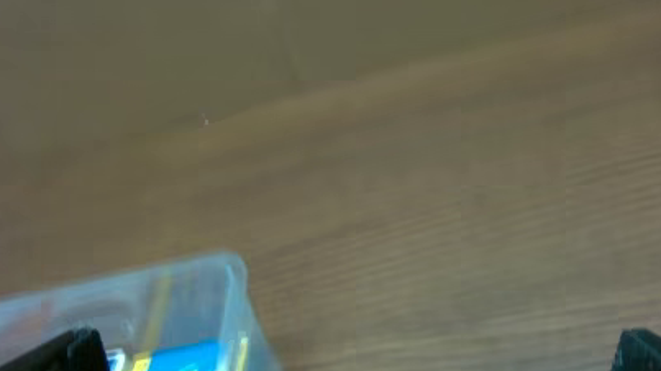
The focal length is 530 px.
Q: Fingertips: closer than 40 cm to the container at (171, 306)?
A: Yes
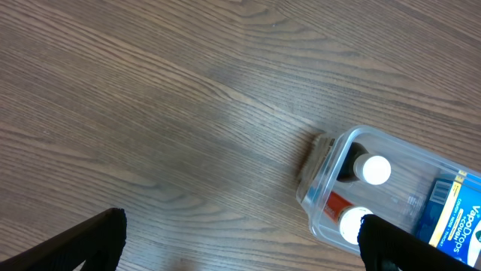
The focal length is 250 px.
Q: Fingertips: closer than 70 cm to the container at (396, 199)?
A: Yes
